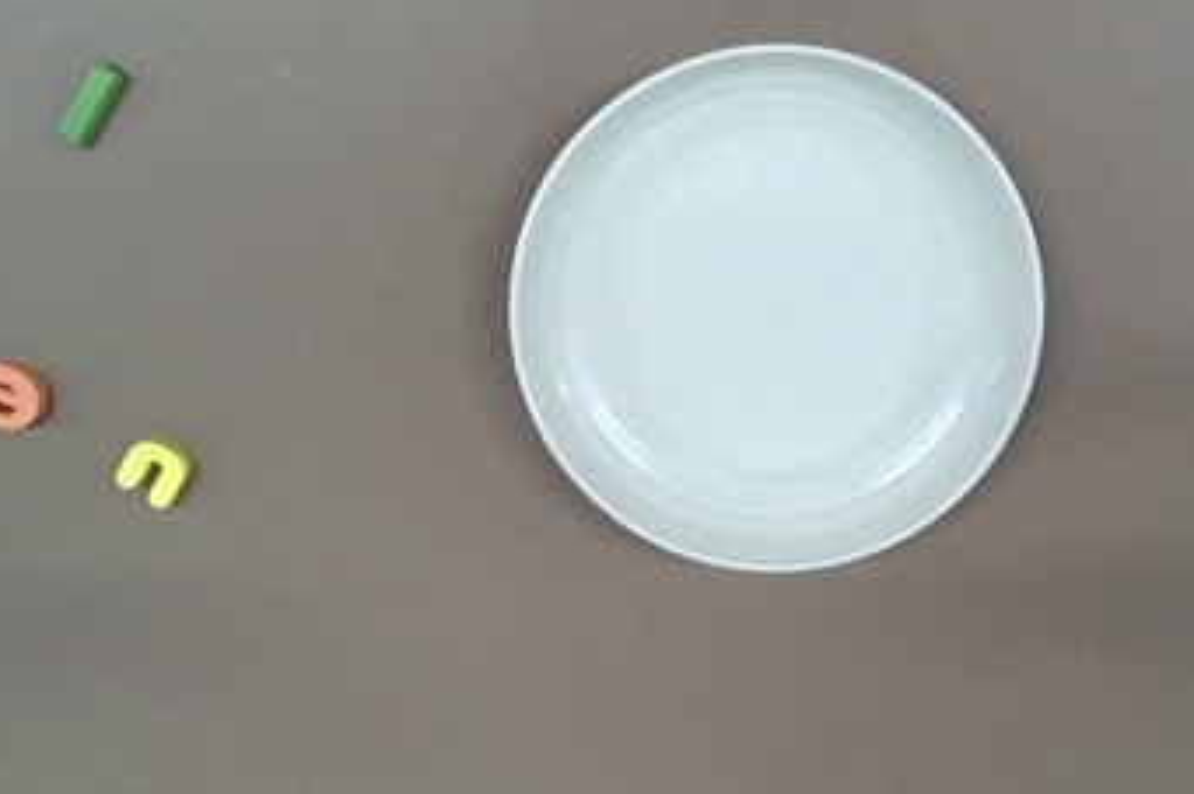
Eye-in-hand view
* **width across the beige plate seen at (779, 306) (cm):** 19.8
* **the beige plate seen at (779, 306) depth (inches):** 20.5
